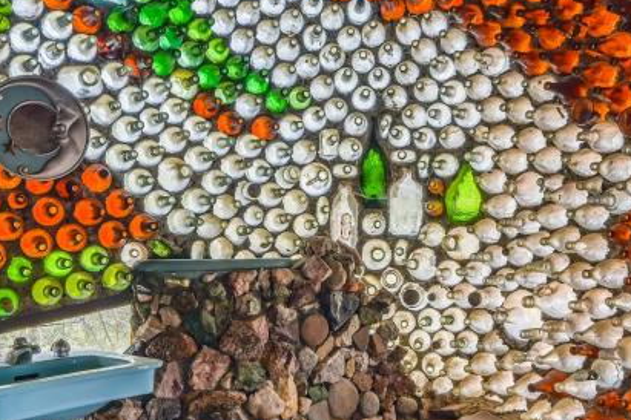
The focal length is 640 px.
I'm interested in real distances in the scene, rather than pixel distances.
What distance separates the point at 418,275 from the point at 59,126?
5.03ft

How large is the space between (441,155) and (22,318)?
1.74 meters

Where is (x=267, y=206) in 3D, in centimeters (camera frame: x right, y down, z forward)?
(-20, -2, 264)

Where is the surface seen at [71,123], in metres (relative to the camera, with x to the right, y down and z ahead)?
(-0.89, -0.32, 2.29)

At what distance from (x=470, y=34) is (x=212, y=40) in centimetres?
106

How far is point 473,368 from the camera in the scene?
8.86 feet

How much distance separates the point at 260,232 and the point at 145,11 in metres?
0.98

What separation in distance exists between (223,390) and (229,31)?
1.41 meters

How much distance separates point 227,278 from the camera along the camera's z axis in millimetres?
2471

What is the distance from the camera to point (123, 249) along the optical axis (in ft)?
8.03

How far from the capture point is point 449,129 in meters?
2.65

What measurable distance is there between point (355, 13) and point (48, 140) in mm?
1308

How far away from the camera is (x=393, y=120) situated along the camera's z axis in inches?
106

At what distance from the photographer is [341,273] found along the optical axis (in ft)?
8.67

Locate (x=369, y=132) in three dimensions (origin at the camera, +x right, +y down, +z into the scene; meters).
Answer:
(0.22, -0.33, 2.69)

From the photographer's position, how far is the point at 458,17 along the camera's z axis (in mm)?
2641

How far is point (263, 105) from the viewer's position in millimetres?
2613

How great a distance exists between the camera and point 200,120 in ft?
8.34
